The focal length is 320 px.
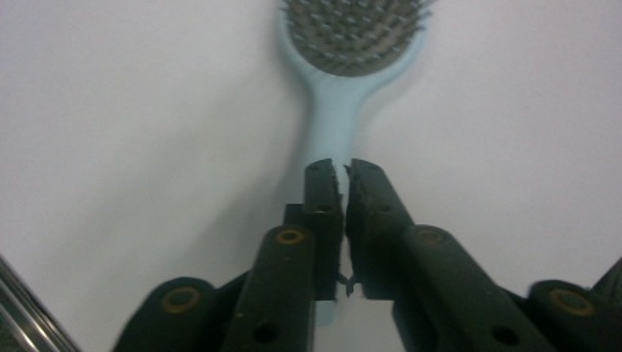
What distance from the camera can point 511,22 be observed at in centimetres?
16.4

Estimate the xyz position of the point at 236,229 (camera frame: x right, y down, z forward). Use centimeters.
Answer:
(-3.7, 2.8, 16.4)

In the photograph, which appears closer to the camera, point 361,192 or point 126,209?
point 361,192

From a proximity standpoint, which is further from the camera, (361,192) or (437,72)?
(437,72)

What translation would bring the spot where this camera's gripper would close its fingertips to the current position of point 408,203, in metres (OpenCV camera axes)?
(0.039, 0.007, 0.048)

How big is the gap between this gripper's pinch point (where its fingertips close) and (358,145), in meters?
0.06

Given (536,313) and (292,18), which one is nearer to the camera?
(536,313)

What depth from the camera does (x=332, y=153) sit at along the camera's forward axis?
13.6 cm

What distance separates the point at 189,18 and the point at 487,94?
6.45 inches

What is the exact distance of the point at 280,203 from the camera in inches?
6.43

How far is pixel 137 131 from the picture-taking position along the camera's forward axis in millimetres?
170

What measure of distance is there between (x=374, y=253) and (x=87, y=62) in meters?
0.19

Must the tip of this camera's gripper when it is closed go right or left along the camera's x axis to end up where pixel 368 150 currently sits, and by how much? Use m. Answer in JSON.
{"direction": "right", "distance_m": 0.020}

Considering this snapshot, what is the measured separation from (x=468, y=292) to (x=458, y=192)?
0.12 meters

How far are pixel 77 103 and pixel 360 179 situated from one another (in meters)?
0.17

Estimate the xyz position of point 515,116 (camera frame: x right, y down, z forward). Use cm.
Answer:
(10.5, -3.0, 16.1)

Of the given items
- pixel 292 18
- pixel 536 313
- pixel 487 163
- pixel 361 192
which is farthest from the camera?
pixel 487 163

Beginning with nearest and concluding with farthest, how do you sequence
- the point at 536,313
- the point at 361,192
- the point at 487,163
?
1. the point at 536,313
2. the point at 361,192
3. the point at 487,163

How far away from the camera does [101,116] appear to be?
0.17m

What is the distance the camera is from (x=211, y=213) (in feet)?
0.54

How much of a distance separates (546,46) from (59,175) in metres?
0.27

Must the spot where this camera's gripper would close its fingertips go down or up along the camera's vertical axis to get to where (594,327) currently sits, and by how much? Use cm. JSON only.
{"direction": "down", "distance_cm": 1.8}

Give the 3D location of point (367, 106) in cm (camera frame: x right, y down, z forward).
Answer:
(3.0, -3.6, 16.5)

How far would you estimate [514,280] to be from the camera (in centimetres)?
15.6

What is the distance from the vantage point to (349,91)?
0.14 meters

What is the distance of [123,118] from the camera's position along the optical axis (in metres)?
0.17

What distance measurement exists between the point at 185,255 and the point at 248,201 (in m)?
0.04
